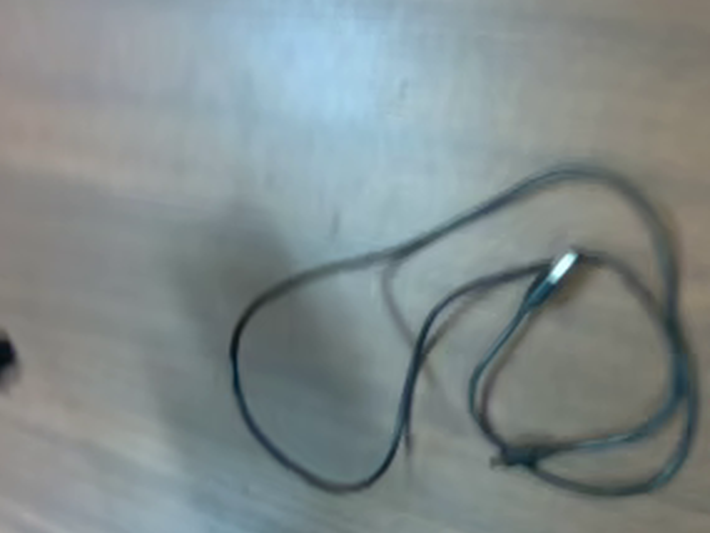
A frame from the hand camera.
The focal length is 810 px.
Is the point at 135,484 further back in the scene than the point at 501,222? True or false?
true
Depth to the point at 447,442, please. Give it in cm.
That's 38.6 cm.
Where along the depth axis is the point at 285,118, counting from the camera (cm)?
Around 43.0 cm.
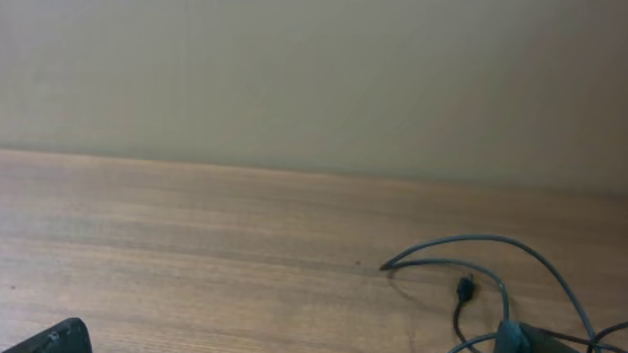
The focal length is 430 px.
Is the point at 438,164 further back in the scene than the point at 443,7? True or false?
true
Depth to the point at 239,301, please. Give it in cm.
That's 37.3 cm.
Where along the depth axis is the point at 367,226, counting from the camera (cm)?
Around 50.6 cm.
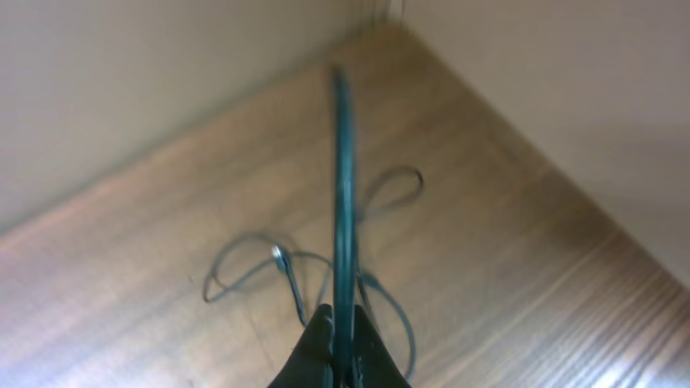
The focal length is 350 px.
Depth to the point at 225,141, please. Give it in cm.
That's 55.6 cm.
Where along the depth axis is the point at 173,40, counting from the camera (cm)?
Around 44.9 cm.
